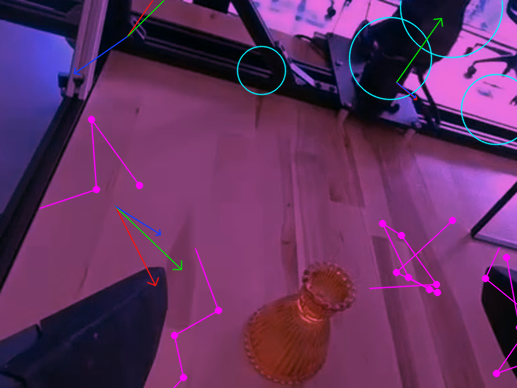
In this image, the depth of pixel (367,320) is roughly 38.9cm.
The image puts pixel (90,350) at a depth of 7.3cm.
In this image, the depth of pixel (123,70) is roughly 53.9cm.
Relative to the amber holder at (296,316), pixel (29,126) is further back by 121.9cm.
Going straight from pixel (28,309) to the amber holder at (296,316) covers 19.0cm.
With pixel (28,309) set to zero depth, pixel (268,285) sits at 6.9cm.
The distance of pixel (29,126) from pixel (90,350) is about 165.5cm.
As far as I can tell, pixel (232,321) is 35.2cm from the camera.
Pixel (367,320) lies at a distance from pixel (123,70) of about 40.1cm.
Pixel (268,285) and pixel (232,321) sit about 5.0cm from each other.
